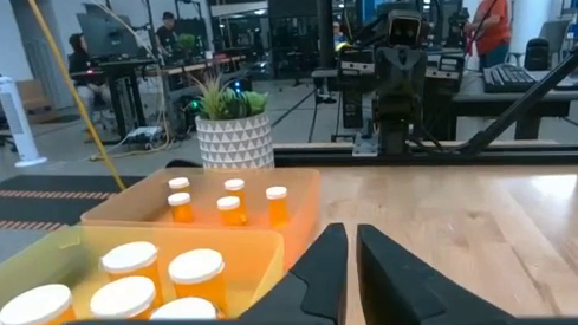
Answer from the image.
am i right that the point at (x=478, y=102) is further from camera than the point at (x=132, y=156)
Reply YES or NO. NO
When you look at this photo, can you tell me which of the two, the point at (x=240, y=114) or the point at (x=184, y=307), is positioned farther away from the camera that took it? the point at (x=240, y=114)
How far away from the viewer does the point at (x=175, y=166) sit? approx. 738 mm
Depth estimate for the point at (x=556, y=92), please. approx. 956 mm
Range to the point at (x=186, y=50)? approx. 5210 mm
